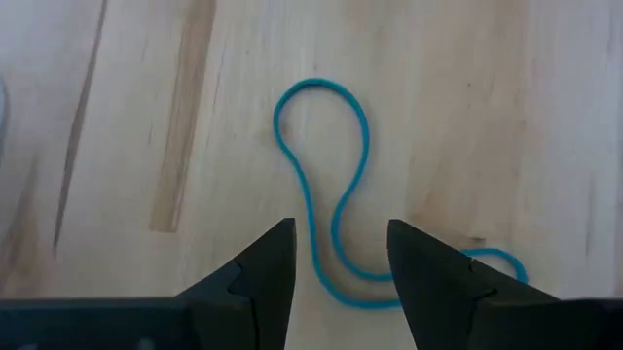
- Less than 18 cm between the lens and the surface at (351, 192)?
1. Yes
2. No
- 1
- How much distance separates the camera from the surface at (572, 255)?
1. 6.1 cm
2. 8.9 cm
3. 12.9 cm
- 3
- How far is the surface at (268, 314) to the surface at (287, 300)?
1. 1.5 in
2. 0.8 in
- 2
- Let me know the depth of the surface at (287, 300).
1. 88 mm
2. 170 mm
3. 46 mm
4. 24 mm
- 1
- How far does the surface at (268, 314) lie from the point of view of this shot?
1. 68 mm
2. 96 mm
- 1
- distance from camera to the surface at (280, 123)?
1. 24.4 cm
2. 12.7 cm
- 2
